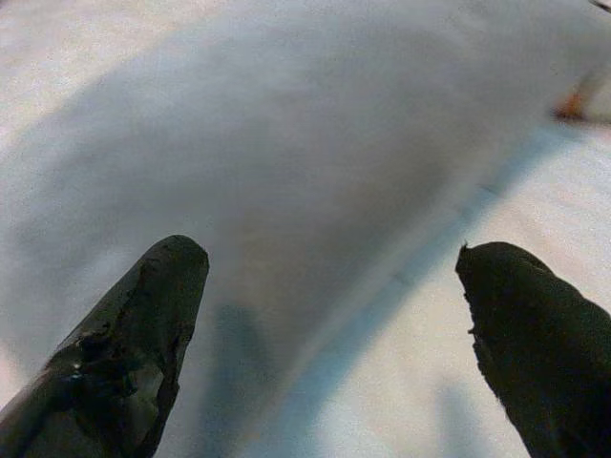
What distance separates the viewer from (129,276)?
7.7 centimetres

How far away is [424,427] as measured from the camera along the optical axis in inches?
9.05

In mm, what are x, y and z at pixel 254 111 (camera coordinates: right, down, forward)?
(-22, -49, 168)

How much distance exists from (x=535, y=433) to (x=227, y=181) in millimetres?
119

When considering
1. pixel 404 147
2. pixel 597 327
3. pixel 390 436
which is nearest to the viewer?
pixel 597 327

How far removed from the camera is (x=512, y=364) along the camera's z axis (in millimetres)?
78

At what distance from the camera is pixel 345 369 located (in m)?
0.253

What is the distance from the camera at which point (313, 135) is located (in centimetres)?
16.6

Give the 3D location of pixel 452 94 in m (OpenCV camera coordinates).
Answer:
(0.075, -0.066, 0.197)

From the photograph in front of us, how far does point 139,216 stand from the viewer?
14.9cm

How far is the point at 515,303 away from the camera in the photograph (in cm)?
7.9

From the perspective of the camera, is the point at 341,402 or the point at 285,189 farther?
the point at 341,402

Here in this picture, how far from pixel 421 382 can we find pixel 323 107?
0.180m

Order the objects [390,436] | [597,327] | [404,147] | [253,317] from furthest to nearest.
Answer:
1. [390,436]
2. [404,147]
3. [253,317]
4. [597,327]

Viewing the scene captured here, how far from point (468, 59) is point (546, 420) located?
190mm

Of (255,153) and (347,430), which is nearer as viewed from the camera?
(255,153)

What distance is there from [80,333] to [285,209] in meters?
0.093

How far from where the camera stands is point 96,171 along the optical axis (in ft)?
0.530

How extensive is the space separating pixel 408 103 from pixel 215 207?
10.5cm

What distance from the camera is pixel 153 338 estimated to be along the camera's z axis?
0.227 feet

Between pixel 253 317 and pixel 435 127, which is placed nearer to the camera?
pixel 253 317

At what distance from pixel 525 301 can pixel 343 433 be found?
7.52 inches

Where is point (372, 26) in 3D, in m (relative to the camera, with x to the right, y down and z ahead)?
(0.035, -0.102, 0.199)
